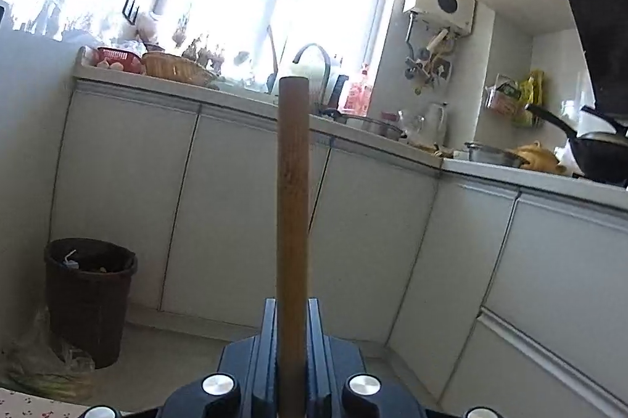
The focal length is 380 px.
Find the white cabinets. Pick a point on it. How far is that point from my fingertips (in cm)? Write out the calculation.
Where the fingertips would meet: pixel (292, 315), depth ≈ 13.1 cm
White cabinets: pixel (244, 208), depth ≈ 111.8 cm
Forward = object depth − fingertip depth = 111.8 − 13.1 = 98.7 cm
Right of the fingertips ≈ -14.2 cm
Down from the fingertips ≈ -5.8 cm
Straight-line distance = √(forward² + right² + down²) = √(98.7² + (-14.2)² + (-5.8)²) = 99.9 cm
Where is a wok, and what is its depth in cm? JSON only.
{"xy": [613, 165], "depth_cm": 74.0}
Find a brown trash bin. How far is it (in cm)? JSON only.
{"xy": [89, 288], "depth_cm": 79.2}
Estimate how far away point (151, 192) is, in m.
1.05
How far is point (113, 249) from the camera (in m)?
1.00
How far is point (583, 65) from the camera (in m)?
1.14
